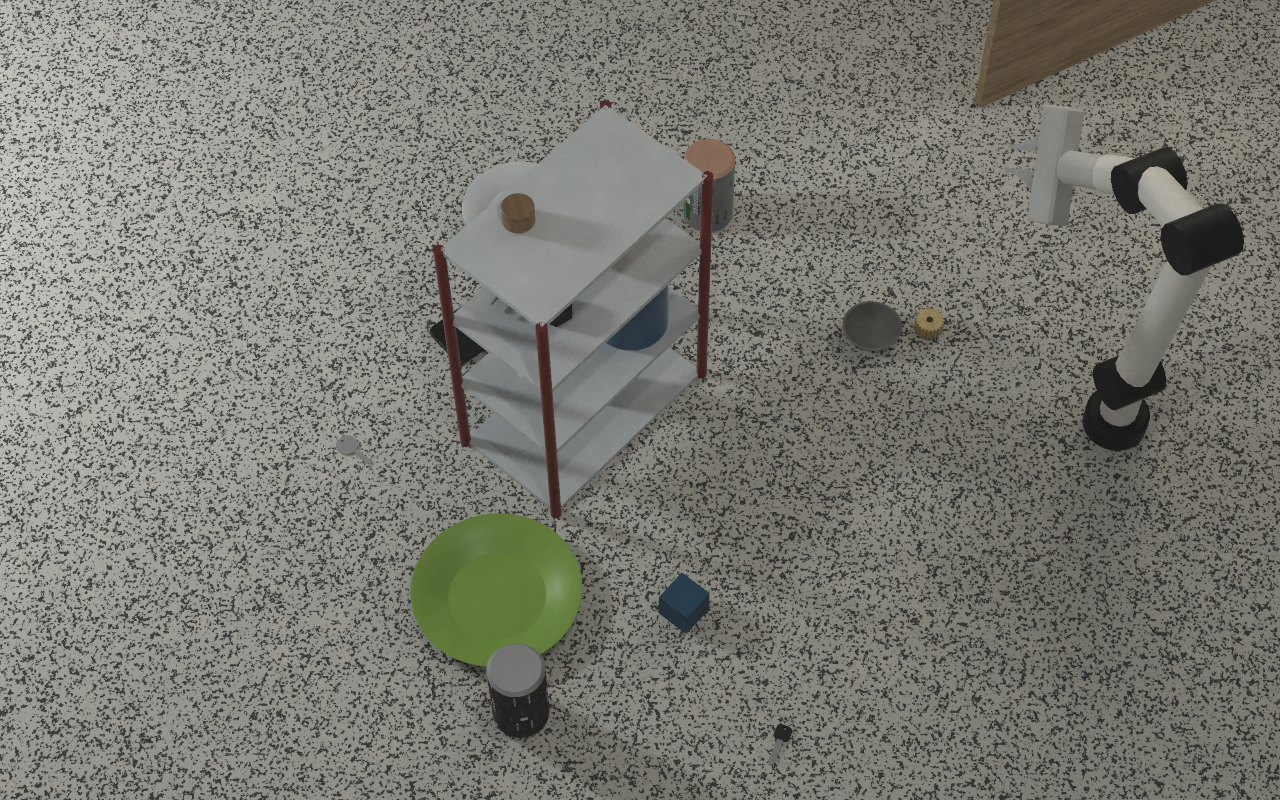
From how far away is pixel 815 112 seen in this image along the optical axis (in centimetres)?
308.8

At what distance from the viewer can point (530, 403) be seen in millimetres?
2675

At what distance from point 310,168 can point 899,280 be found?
0.805 m

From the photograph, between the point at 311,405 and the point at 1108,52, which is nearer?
the point at 311,405

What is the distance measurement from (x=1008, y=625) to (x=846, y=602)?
0.634 feet

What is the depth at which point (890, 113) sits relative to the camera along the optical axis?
3.086m

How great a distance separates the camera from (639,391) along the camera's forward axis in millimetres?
2842

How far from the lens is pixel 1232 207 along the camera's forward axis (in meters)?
2.998

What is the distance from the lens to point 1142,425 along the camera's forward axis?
9.115ft

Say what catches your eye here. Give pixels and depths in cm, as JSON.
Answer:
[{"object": "block", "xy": [684, 603], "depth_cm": 264.4}]

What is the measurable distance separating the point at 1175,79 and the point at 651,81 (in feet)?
2.376

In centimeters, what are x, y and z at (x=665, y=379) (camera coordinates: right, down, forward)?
(3.2, -2.6, 285.1)

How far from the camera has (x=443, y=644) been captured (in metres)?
2.643

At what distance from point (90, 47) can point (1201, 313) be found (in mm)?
1563

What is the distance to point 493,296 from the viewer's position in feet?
8.511

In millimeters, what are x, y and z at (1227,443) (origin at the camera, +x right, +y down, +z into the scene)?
(731, 54, 2805)

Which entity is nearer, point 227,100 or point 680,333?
point 680,333
